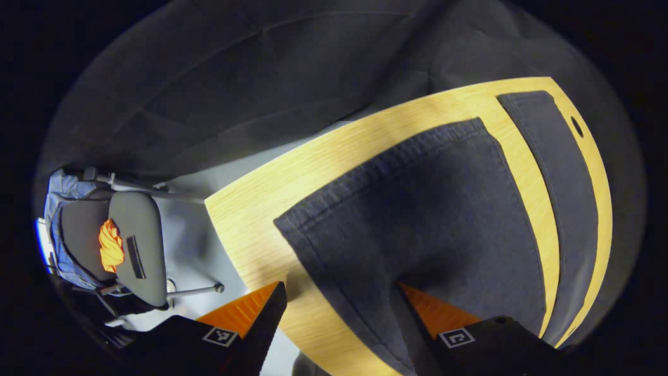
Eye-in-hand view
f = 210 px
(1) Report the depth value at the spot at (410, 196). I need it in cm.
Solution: 13.1 centimeters
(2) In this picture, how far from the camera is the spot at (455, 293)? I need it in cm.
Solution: 11.7 centimeters
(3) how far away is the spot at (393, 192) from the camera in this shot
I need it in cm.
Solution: 13.2 centimeters
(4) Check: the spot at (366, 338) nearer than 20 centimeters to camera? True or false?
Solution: True
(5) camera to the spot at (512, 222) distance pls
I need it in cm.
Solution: 12.4 centimeters
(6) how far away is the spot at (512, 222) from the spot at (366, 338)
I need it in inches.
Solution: 6.6 inches
